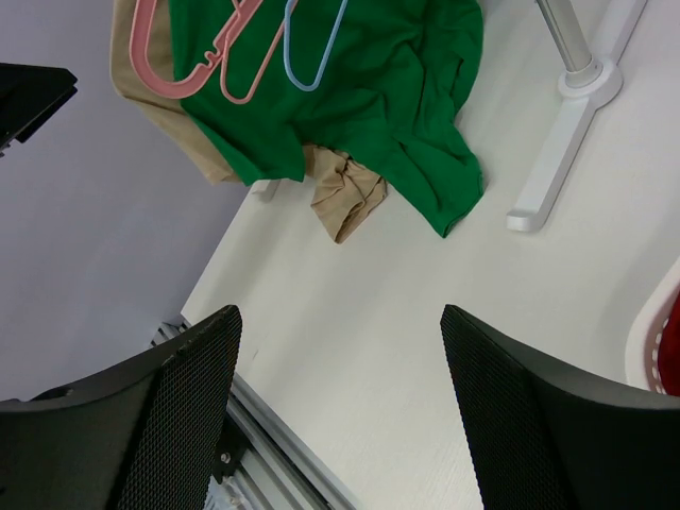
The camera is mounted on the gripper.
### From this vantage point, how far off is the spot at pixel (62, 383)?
I'd say 77.7 centimetres.

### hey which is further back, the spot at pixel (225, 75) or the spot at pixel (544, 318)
The more distant is the spot at pixel (225, 75).

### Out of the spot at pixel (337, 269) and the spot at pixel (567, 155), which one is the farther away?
The spot at pixel (337, 269) lies farther out.

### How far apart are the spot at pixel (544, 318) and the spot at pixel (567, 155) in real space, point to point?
About 17.2 centimetres apart.

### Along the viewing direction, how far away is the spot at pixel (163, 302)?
Estimated at 85.9 centimetres.

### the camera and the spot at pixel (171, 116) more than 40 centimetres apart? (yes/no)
Yes

